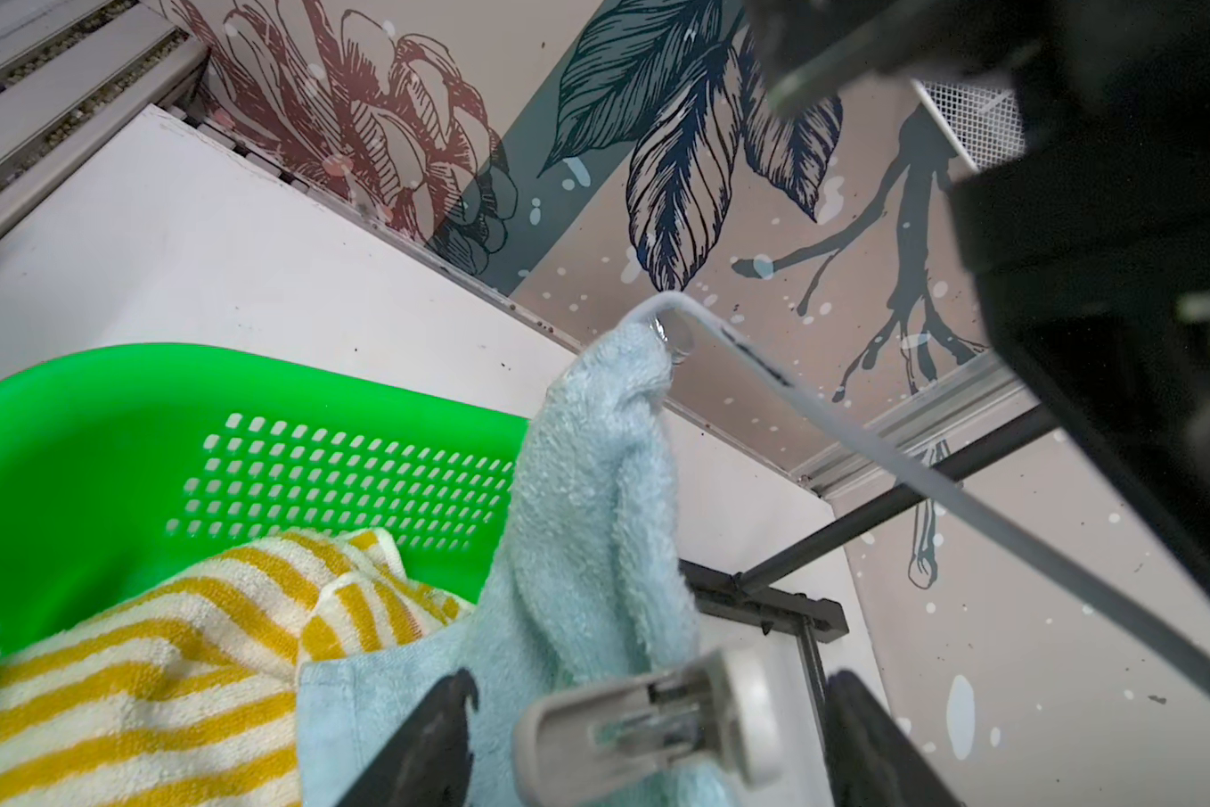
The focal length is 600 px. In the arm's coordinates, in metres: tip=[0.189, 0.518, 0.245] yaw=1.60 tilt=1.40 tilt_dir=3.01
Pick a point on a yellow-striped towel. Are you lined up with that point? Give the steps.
Yellow-striped towel: pixel (151, 712)
Spot straight below the gripper: below the picture
Error right in the picture ≈ -0.048 m
Error up in the picture ≈ 0.028 m
Picture right, in the arm's axes = (cos(yaw), sin(yaw)) = (cos(1.60), sin(1.60)) = (-0.029, 1.000)
Picture up, in the arm's axes = (-sin(yaw), cos(yaw)) = (-1.000, -0.029)
Move = error right · picture right + error up · picture up = -0.048 · (-0.029, 1.000) + 0.028 · (-1.000, -0.029) = (-0.027, -0.049) m
Target = tip + move = (0.189, 0.518) + (-0.027, -0.049) = (0.162, 0.469) m
Distance to move = √((-0.027)² + (-0.049)²) = 0.056 m
Lined up (within 0.02 m)? 0.056 ≥ 0.02, so no
